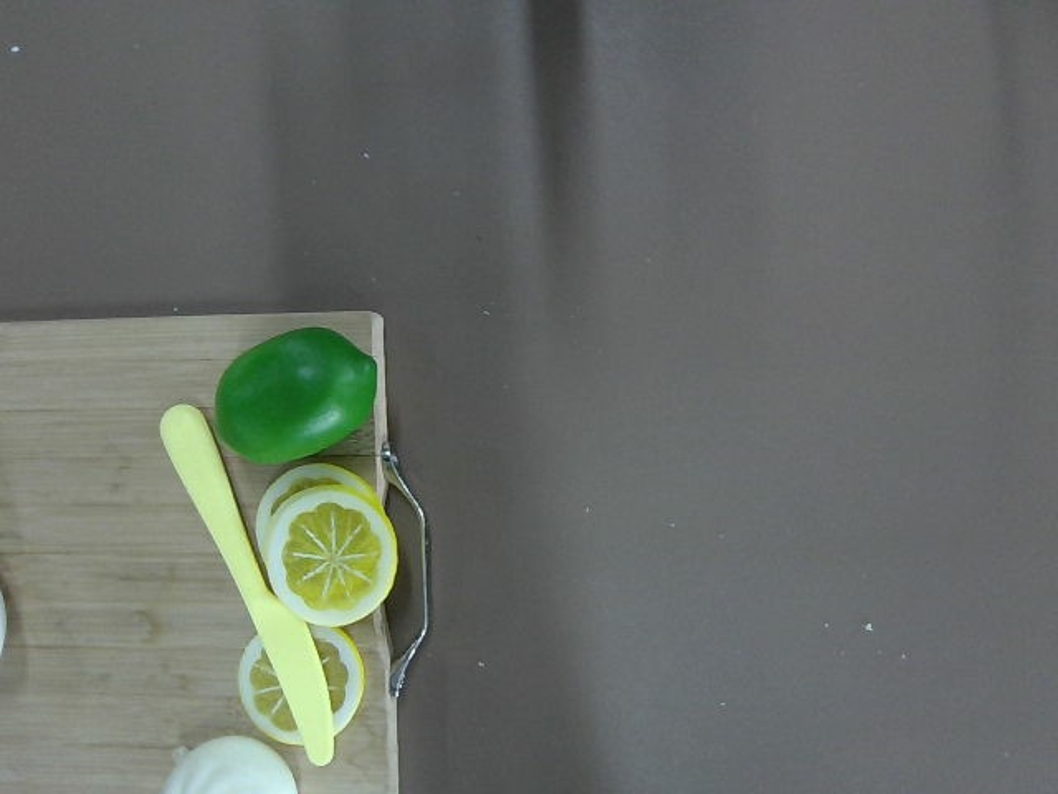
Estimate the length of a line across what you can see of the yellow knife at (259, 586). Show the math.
True size ≈ 16.8 cm
Edge pixels: (175, 405), (333, 746)
Size in the image = √((333 - 175)² + (746 - 405)²) = 376 px
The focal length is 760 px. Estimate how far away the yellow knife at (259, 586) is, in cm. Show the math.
Distance from the camera = focal length × true size / size in the image = 760 × 16.8 / 376 = 34.0 cm
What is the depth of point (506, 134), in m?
0.35
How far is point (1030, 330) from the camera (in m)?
0.33
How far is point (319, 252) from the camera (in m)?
0.36
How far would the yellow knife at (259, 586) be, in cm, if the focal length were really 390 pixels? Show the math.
Distance from the camera = focal length × true size / size in the image = 390 × 16.8 / 376 = 17.4 cm
